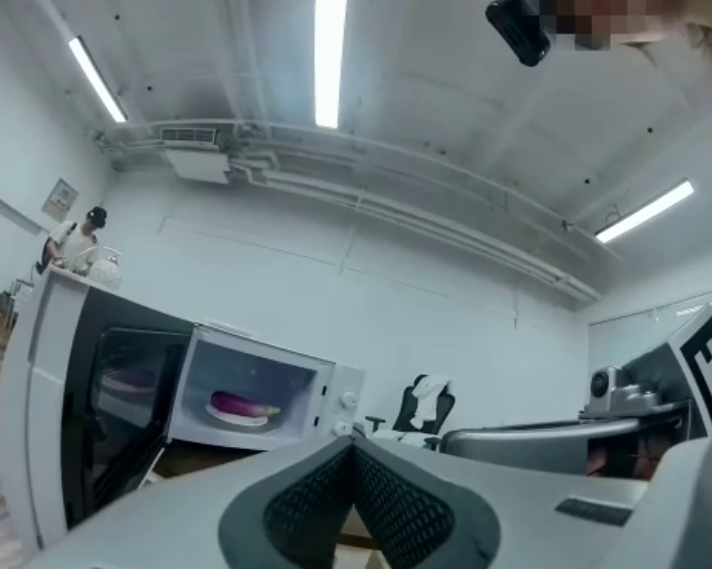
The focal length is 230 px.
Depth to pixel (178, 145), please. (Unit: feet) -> 7.7 ft
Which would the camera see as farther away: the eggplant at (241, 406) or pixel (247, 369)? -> Pixel (247, 369)
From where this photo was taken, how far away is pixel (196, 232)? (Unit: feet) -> 8.9 ft
